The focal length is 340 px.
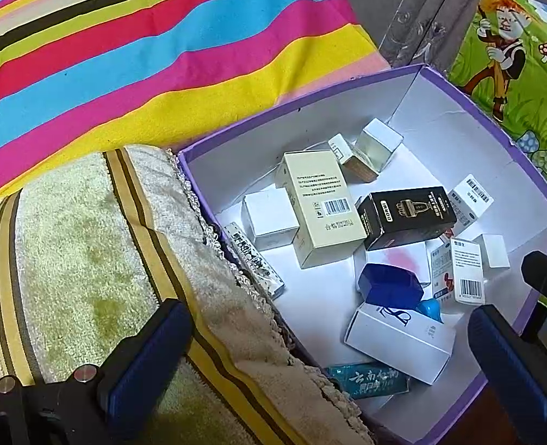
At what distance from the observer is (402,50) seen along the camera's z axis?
35.95 inches

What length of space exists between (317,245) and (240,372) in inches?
6.72

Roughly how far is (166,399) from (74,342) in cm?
3.5

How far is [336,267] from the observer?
12.20 inches

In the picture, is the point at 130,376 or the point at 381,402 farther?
the point at 381,402

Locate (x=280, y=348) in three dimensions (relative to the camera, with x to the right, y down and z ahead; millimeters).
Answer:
(2, 51, 131)

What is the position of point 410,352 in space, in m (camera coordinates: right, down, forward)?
(0.101, 0.101, 0.226)

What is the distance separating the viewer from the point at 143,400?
0.07 meters

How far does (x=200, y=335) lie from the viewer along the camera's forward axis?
10.7 centimetres

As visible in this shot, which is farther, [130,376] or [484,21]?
[484,21]

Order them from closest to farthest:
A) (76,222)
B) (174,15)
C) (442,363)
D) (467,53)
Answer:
(76,222), (442,363), (174,15), (467,53)

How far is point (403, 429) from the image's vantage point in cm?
18.6

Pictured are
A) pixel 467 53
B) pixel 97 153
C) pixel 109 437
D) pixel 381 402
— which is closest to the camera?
pixel 109 437

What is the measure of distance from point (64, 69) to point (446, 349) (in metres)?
0.40

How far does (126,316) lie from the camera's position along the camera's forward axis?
100mm

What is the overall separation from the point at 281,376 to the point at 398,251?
8.34 inches

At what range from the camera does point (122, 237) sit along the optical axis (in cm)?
12.4

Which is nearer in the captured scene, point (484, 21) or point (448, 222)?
point (448, 222)

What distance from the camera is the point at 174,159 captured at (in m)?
0.21

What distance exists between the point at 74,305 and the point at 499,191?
400 mm

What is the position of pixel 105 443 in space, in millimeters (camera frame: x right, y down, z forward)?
(-37, 45, 51)

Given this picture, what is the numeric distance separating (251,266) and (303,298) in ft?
0.19

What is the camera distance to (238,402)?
0.312 feet
